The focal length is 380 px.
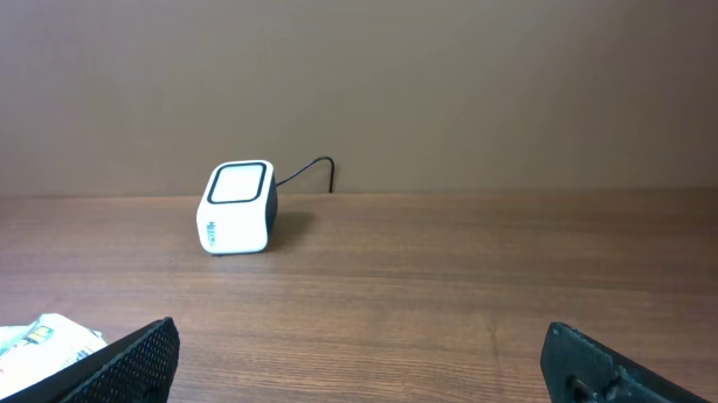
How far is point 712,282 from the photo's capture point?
378mm

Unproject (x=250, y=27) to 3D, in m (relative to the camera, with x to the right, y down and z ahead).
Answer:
(-0.156, -0.251, 0.544)

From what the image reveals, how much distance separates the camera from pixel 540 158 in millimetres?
578

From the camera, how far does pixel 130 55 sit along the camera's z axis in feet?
1.916

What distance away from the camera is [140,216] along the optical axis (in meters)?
0.621

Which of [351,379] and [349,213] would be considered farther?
[349,213]

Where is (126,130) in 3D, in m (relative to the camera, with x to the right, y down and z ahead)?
(-0.396, -0.122, 0.643)

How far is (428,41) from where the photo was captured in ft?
1.718

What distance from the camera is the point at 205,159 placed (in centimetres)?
65.0

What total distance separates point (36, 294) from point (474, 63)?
625mm

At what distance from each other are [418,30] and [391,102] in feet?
0.342

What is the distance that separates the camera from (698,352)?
0.997ft

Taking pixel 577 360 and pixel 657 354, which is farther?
pixel 657 354

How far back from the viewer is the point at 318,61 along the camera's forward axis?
553mm

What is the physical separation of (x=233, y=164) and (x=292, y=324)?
0.275 m

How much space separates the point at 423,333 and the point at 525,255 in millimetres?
178

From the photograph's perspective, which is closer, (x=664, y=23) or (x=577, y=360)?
(x=577, y=360)

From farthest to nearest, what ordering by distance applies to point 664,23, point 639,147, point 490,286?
point 639,147 > point 664,23 > point 490,286

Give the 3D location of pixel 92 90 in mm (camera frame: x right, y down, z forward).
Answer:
(-437, -182, 618)

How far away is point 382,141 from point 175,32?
1.147ft

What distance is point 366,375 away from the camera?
0.307 m

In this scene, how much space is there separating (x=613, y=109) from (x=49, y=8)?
0.843 m

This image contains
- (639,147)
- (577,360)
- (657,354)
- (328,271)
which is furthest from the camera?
(639,147)
